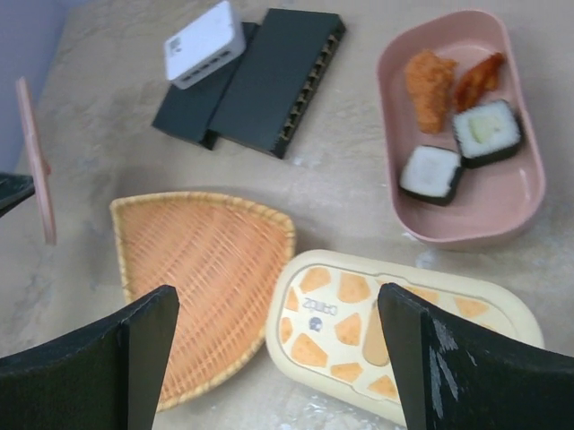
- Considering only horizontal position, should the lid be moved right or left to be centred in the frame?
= right
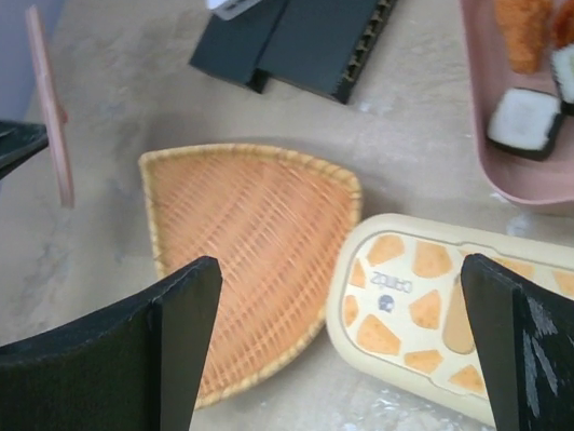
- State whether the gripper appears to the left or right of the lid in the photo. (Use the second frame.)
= right
